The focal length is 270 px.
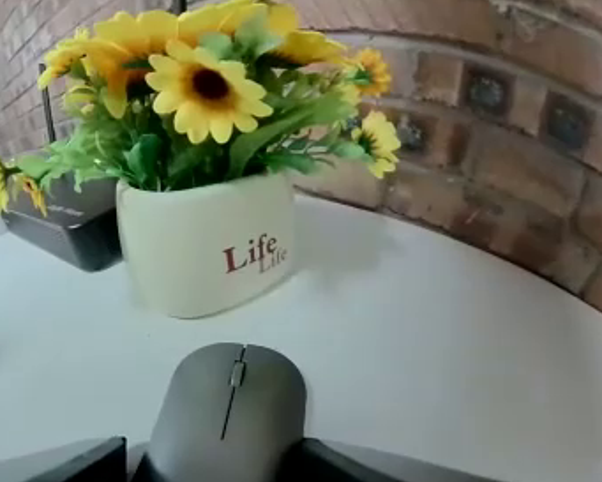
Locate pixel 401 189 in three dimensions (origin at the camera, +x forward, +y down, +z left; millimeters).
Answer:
(305, -57, -109)

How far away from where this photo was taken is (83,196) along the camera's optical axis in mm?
204

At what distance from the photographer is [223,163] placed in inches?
5.15

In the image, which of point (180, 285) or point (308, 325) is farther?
point (308, 325)

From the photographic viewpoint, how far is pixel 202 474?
6.8cm

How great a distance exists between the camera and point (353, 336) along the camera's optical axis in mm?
156

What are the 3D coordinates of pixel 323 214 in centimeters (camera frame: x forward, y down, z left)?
(30.1, -2.8, -2.5)

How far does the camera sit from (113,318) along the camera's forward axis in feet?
0.449

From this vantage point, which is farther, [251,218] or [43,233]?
[43,233]

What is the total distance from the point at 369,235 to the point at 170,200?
197 mm

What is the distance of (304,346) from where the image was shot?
14.3cm

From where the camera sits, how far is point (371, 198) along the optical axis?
32.2 cm

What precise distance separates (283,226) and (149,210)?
0.268 ft

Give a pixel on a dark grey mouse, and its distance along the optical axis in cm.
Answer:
(225, 468), 7.2 cm

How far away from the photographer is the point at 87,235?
165 millimetres

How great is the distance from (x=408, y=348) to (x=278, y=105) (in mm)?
146

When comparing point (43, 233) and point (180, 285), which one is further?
point (43, 233)

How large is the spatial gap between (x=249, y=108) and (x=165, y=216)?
0.071 m

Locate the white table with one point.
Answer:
[472,345]
